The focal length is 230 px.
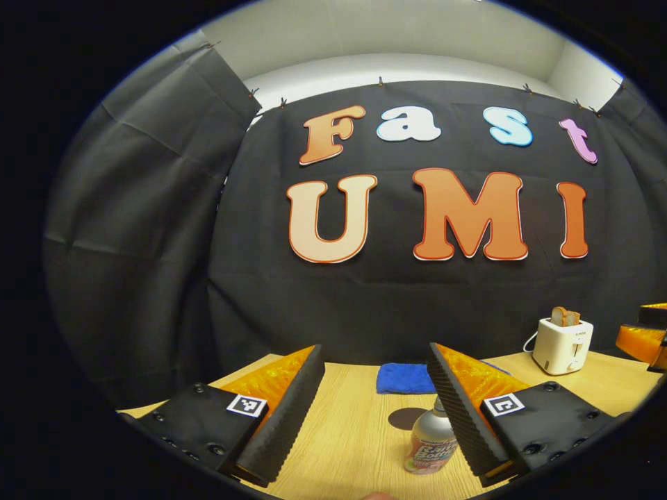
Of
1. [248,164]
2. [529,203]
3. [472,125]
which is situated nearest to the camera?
[529,203]

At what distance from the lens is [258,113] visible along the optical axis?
1.143 meters

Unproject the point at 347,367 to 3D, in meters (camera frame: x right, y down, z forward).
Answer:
(0.028, 0.401, 0.582)

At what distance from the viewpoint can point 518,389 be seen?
2.22 inches

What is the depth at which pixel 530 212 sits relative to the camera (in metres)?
0.475

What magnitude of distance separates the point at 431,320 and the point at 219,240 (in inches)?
30.26

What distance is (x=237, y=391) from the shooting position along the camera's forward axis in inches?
3.25

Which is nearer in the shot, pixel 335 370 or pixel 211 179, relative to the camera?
pixel 335 370

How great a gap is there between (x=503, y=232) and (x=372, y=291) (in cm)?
42.6

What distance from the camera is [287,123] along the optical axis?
3.074ft

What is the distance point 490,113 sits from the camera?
58.9 cm

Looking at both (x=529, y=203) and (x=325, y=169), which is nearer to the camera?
(x=529, y=203)

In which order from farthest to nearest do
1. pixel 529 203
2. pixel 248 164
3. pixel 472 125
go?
pixel 248 164 > pixel 472 125 > pixel 529 203

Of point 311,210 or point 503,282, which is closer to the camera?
point 503,282

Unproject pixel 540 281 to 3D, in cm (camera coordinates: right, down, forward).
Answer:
(61.6, 10.9, 44.8)

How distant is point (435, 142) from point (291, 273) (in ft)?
2.312

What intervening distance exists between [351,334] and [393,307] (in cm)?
15.6

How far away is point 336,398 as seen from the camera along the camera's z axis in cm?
40.8

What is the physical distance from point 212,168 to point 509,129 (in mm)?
1216

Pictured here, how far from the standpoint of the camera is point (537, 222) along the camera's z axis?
18.21 inches

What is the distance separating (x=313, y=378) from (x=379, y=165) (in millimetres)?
712

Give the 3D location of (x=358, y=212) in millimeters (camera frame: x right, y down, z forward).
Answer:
(73, -126, 651)

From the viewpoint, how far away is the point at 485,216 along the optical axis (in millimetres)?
513
